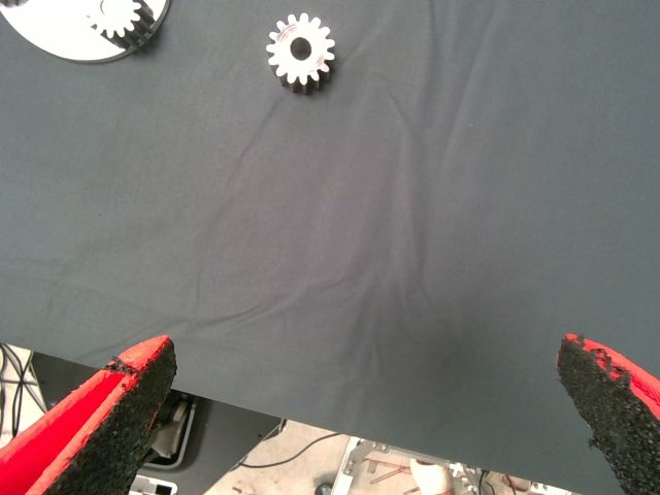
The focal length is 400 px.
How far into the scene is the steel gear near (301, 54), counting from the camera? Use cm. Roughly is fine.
31 cm
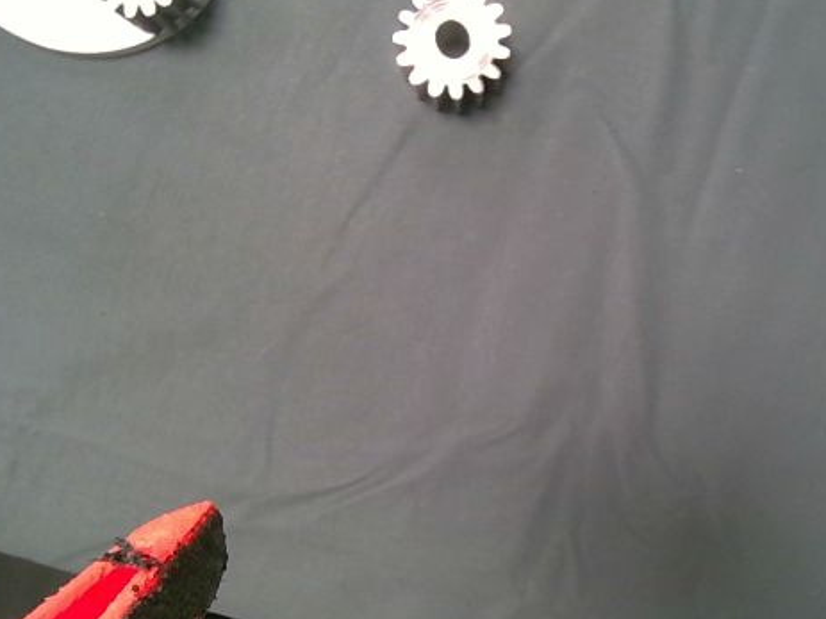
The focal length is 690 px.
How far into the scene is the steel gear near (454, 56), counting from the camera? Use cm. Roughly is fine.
31 cm
